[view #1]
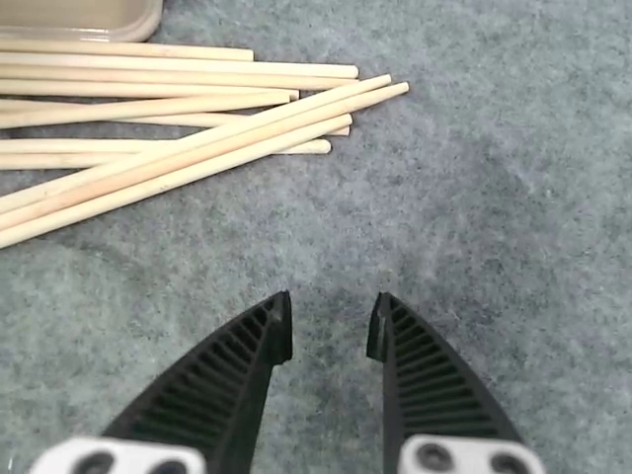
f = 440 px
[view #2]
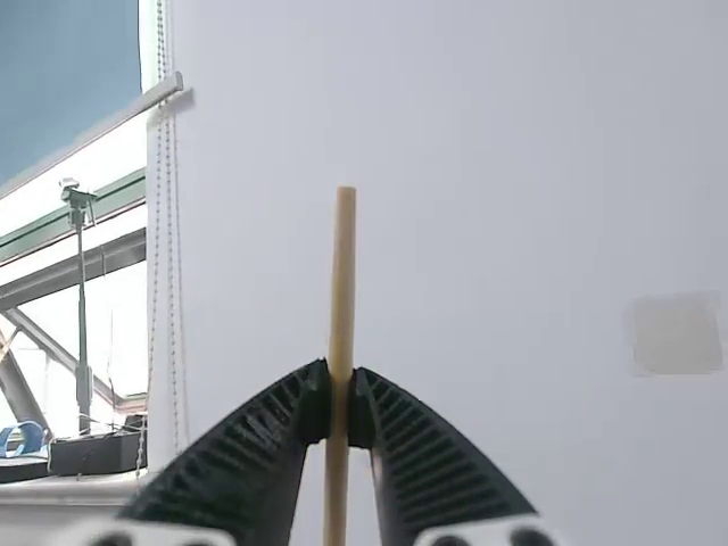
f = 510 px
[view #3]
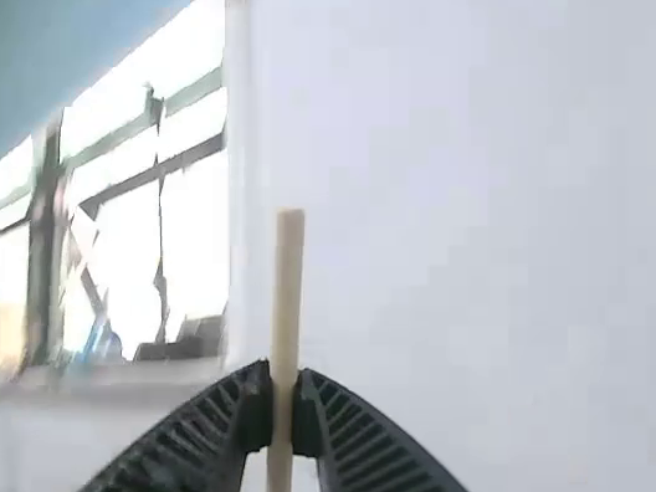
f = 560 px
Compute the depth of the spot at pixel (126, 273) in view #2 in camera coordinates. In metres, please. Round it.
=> 0.88 m.
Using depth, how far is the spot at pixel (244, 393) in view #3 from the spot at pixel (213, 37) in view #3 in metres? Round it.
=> 0.92 m.
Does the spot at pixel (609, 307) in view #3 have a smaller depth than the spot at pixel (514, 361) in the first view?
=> No.
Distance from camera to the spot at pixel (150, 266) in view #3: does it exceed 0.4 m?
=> Yes.
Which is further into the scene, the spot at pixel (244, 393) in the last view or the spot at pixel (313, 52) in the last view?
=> The spot at pixel (313, 52) in the last view.
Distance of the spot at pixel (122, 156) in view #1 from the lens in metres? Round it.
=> 0.17 m.
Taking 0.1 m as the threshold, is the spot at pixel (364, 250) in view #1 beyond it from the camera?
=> Yes.
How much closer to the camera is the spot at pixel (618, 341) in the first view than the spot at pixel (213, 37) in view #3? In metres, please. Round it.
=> 0.77 m.
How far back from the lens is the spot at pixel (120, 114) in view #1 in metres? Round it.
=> 0.17 m.
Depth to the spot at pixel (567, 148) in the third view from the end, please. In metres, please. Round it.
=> 0.19 m.
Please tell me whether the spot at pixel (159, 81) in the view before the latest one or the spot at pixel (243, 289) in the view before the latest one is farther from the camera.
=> The spot at pixel (159, 81) in the view before the latest one.
